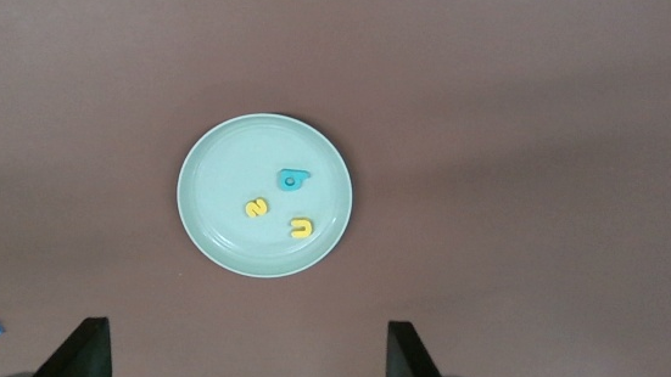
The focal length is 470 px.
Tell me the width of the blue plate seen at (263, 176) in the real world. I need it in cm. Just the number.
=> 19.7
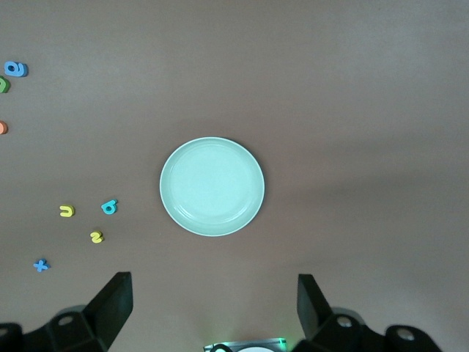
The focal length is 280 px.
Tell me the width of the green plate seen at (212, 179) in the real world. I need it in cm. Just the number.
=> 19.8
